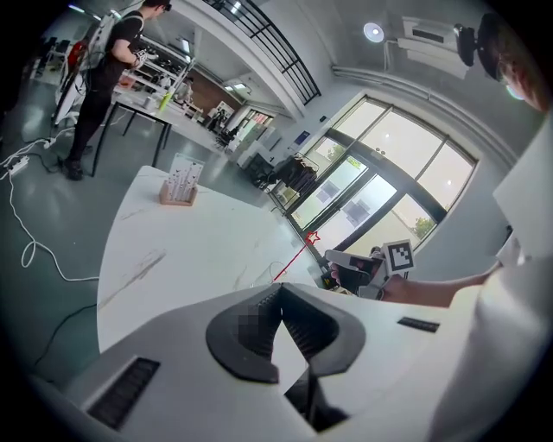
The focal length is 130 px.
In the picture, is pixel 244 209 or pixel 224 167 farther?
pixel 224 167

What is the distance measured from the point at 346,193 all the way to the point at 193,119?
7006 mm

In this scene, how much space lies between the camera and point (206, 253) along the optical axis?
316 mm

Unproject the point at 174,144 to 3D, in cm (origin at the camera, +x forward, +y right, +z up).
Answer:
(210.7, -219.1, 160.3)

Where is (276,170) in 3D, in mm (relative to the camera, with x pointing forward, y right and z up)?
(3362, -22, 1329)

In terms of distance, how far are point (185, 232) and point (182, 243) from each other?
0.039 metres

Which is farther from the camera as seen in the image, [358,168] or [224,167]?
[224,167]

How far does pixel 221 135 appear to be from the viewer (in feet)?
16.648

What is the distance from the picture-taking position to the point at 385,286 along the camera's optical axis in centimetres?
20.2

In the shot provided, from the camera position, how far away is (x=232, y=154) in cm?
458.3

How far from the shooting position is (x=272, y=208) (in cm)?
337.4

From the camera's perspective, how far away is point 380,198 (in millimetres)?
2354

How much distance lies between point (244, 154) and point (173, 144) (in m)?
2.323

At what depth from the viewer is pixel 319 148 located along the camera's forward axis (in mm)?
3451

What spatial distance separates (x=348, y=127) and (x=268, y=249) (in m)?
4.299

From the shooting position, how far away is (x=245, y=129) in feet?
16.702

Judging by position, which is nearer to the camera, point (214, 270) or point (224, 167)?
point (214, 270)
